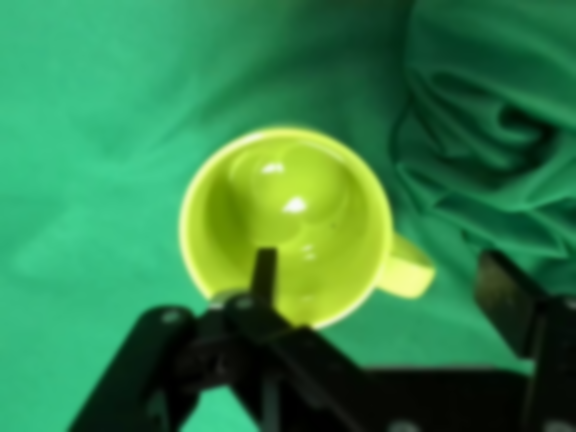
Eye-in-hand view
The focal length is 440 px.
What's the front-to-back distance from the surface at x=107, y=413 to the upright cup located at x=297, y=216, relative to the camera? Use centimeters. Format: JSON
{"answer_cm": 14.7}

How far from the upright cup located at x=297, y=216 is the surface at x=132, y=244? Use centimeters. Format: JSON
{"answer_cm": 11.5}

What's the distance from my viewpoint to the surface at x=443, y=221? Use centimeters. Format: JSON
{"answer_cm": 27.0}

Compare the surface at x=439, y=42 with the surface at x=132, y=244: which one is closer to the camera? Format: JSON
{"answer": "surface at x=439, y=42"}

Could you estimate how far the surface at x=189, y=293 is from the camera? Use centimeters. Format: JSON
{"answer_cm": 28.7}

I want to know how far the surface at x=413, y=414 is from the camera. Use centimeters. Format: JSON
{"answer_cm": 7.2}

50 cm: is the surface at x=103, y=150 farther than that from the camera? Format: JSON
{"answer": false}

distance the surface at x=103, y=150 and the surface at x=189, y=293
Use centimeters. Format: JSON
{"answer_cm": 10.3}

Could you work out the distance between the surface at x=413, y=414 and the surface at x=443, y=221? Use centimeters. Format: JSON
{"answer_cm": 21.5}

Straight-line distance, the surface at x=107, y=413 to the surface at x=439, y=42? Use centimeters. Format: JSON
{"answer_cm": 20.3}

